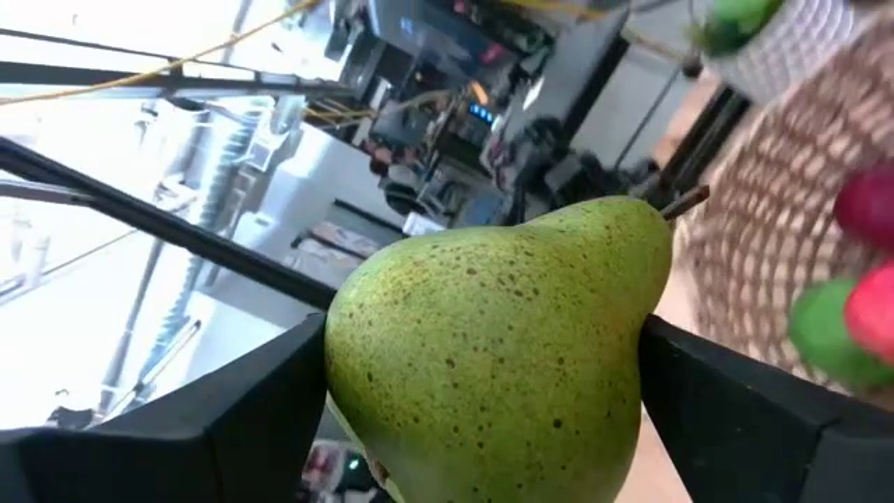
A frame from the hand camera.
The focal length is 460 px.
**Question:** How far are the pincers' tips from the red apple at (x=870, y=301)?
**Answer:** ~327 mm.

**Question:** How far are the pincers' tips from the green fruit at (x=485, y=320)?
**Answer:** ~27 mm.

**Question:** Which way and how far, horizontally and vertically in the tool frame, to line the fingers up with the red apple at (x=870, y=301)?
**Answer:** 269 mm right / 77 mm down.

